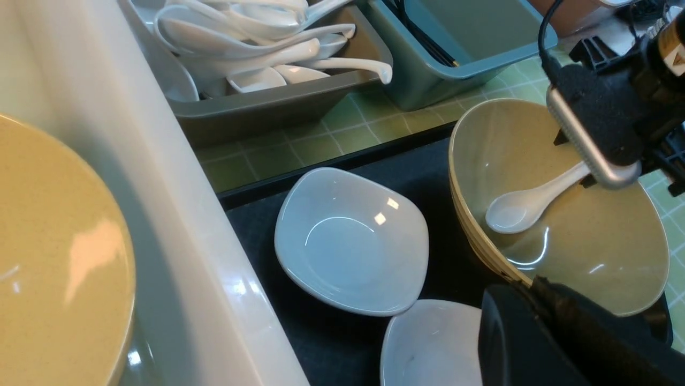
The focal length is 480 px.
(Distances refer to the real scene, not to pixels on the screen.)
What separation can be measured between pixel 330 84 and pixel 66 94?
19.7 cm

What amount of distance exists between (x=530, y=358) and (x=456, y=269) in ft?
1.195

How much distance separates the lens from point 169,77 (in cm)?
39.5

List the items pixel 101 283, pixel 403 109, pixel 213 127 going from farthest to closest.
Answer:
pixel 403 109
pixel 213 127
pixel 101 283

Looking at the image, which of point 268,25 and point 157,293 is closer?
point 157,293

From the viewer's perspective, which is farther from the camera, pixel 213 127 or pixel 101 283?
pixel 213 127

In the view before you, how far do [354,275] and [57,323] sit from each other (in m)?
0.218

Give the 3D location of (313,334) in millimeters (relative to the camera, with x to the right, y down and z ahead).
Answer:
(-23, 103, 367)

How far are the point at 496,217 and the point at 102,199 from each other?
14.15 inches

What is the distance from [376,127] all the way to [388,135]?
0.015 meters

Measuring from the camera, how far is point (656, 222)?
1.404 feet

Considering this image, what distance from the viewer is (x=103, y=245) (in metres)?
0.254

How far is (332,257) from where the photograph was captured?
16.00 inches

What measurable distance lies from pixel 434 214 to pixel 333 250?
0.389 ft

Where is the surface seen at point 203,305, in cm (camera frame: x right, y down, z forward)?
(-6.9, 5.3, 23.9)

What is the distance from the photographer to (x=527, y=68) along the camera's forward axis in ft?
2.265

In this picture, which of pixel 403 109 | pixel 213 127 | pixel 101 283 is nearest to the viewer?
pixel 101 283

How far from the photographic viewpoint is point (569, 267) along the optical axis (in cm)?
45.5

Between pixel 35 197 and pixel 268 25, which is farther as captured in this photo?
pixel 268 25

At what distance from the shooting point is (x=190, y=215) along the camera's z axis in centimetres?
24.0

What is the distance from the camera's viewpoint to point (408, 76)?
506mm

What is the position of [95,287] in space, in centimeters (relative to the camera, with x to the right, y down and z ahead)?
(-12.8, 4.5, 24.9)

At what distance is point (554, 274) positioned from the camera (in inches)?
17.90
